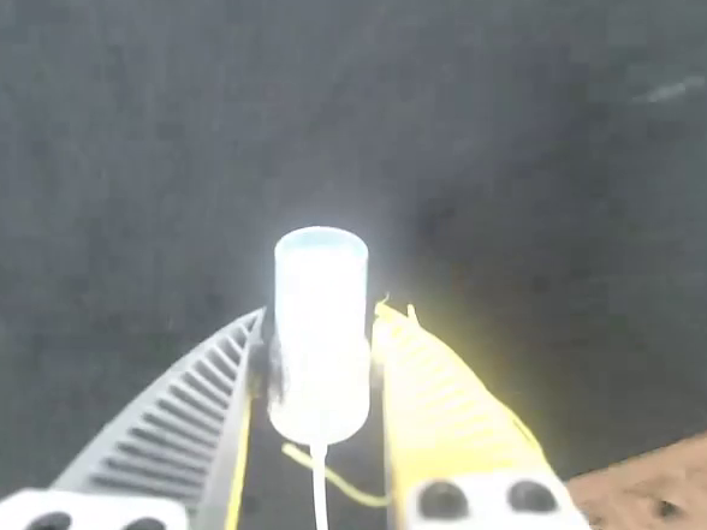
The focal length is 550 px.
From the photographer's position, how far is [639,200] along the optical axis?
0.614 feet

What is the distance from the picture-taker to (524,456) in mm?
85

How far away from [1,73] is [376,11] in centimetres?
11.2

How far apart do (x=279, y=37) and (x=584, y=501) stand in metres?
0.223

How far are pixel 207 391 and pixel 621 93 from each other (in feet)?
0.492

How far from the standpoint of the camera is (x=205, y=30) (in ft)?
0.509

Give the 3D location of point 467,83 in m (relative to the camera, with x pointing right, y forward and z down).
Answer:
(0.035, 0.166, -0.055)

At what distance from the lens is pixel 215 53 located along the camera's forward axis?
15.8cm

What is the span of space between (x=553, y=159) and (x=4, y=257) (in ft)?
0.616

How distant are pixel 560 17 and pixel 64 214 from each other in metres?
0.167

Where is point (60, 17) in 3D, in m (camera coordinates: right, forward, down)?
(-0.083, 0.152, -0.070)

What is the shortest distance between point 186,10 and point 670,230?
17.3 centimetres

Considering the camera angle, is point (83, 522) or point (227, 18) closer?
point (83, 522)

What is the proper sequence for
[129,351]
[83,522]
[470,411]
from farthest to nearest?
1. [129,351]
2. [470,411]
3. [83,522]

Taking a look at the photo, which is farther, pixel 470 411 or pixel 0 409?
pixel 0 409

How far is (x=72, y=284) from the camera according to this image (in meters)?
0.192

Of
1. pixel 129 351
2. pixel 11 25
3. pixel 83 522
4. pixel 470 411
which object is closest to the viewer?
pixel 83 522

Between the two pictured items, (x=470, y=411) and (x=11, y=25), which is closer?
(x=470, y=411)

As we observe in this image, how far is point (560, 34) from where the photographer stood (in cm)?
16.0

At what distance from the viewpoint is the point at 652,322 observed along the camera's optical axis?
21.1cm

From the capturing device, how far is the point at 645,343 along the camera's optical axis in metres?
0.215

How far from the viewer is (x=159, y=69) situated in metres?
0.160

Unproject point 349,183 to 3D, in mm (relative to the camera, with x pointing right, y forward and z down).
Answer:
(-1, 179, -27)
